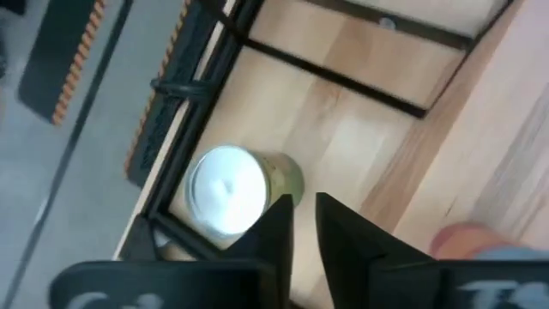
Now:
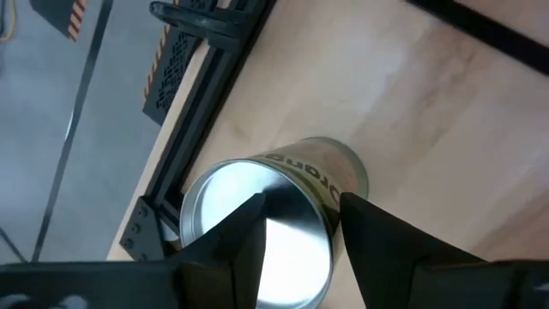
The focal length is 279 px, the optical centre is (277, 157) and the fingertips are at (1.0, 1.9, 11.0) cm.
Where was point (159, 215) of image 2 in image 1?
[153, 226]
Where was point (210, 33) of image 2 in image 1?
[190, 94]
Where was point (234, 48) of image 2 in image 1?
[205, 103]
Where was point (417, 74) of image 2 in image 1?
[312, 106]
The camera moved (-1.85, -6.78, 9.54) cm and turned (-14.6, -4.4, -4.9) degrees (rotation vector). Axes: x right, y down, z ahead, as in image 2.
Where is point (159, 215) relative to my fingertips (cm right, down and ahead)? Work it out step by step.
Same point in image 1: (153, 226)
Lens distortion: small
Corrected for the turn = (153, 226) rotated by (14.6, 4.4, 4.9) degrees = (178, 143)
Disparity in y = 143 - 215 = -72 px
Pixels from centre = 143 - 157 = -14 px
Depth = (focal length × move down - pixels from centre × move ahead) / disparity = (279 × (-6.78) - (-14) × 9.54) / (-72) = (-1891.62 - (-133.56)) / (-72) = -1758.06 / (-72) = 24.4 cm
Right of the camera = (x - centre x) × depth / focal length = (159 - 277) × 24.4 / 279 = -10.3 cm
Down from the camera = (y - centre y) × depth / focal length = (215 - 157) × 24.4 / 279 = 5.1 cm
From the fingertips = (right, down, depth) - fingertips = (-10.3, 5.1, 24.4) - (1.0, 1.9, 11.0) = (-11.3, 3.2, 13.4) cm
Is that point where the fingertips would close? no
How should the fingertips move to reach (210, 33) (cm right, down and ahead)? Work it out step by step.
Same point in image 1: (190, 94)
Lens distortion: small
Corrected for the turn = (190, 94) rotated by (14.6, 4.4, 4.9) degrees = (215, 8)
Disparity in y = 8 - 33 = -25 px
Pixels from centre = 8 - 157 = -149 px
Depth = (focal length × move down - pixels from centre × move ahead) / disparity = (279 × (-6.78) - (-149) × 9.54) / (-25) = (-1891.62 - (-1421.46)) / (-25) = -470.16 / (-25) = 18.8 cm
Right of the camera = (x - centre x) × depth / focal length = (210 - 277) × 18.8 / 279 = -4.5 cm
Down from the camera = (y - centre y) × depth / focal length = (33 - 157) × 18.8 / 279 = -8.4 cm
From the fingertips = (right, down, depth) - fingertips = (-4.5, -8.4, 18.8) - (1.0, 1.9, 11.0) = (-5.5, -10.3, 7.8) cm
Is that point where the fingertips would close? no
